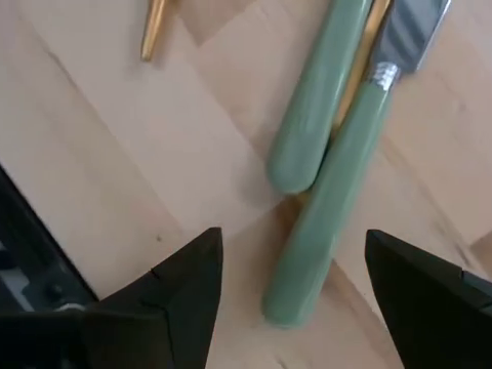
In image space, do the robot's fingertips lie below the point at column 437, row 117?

Yes

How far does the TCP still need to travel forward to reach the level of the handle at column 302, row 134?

Approx. 0.033 metres

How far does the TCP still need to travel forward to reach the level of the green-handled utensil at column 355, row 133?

Approx. 0.031 metres

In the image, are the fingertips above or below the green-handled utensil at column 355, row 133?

Below

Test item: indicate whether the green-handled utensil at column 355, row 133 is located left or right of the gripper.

Right

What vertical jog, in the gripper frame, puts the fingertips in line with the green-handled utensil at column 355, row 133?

Up: 0.029 metres

